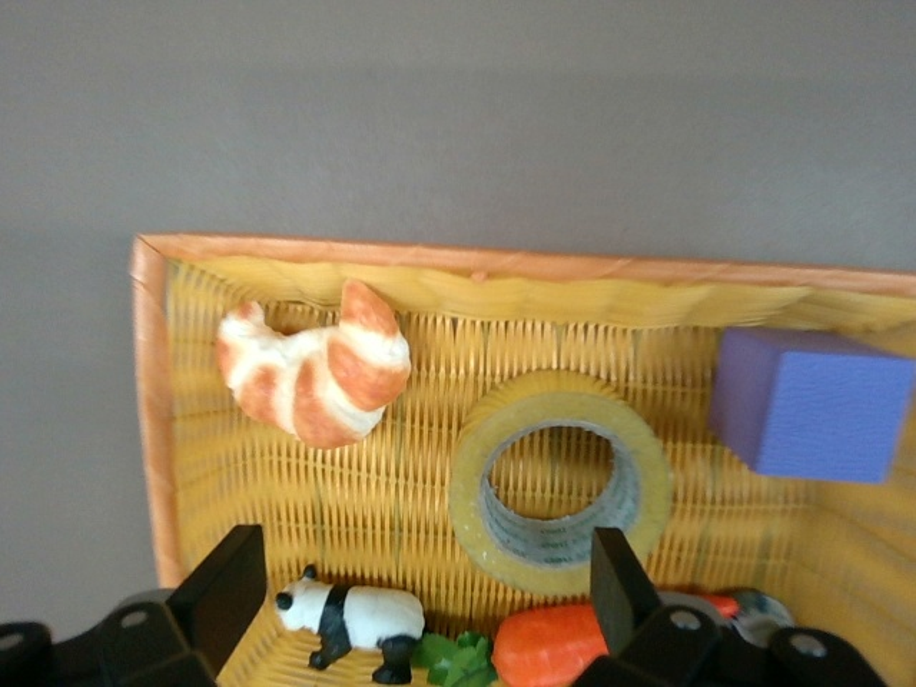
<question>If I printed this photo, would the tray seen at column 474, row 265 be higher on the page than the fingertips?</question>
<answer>yes</answer>
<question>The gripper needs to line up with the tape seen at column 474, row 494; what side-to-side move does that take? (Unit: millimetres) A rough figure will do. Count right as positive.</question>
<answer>16</answer>
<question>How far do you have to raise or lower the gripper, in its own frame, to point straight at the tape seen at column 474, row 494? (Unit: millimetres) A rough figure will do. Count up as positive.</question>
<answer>-21</answer>
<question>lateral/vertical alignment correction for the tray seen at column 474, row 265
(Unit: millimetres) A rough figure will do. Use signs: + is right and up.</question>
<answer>16, 92</answer>
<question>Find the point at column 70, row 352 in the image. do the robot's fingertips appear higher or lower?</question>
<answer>lower</answer>
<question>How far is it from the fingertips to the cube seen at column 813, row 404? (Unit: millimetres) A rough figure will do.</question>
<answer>194</answer>
